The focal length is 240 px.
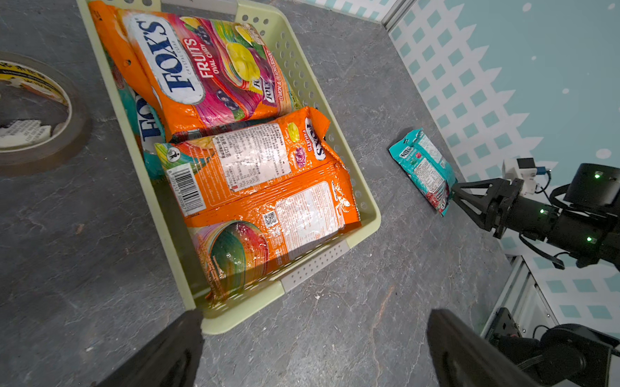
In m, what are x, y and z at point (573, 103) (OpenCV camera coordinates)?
(0.553, -0.178, 0.485)

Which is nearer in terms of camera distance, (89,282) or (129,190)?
(89,282)

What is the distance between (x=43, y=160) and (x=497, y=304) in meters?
0.717

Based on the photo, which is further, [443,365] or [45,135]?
[45,135]

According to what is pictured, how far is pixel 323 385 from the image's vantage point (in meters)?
0.261

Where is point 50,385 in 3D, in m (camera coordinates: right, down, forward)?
(-0.183, 0.127, 0.169)

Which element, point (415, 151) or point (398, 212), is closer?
point (398, 212)

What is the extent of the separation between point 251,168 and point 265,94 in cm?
9.2

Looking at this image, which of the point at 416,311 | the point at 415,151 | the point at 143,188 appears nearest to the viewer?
the point at 143,188

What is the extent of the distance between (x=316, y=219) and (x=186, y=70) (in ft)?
0.576

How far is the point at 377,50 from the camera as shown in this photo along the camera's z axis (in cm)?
60.4

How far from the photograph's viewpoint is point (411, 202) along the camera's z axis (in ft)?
1.497

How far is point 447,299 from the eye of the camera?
41.4 cm

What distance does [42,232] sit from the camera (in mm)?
192

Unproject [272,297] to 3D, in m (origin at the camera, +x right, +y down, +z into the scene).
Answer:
(-0.029, 0.075, 0.183)

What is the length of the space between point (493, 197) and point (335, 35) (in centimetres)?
44.6

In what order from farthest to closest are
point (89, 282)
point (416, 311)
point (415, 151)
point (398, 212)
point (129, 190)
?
point (415, 151), point (398, 212), point (416, 311), point (129, 190), point (89, 282)

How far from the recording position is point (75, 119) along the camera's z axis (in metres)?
0.211

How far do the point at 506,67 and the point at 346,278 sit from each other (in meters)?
0.620

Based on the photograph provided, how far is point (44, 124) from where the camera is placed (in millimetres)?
213

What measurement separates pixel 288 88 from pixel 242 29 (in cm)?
8.3

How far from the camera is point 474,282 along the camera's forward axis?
473 mm

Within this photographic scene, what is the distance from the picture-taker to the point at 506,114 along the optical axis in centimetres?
57.6
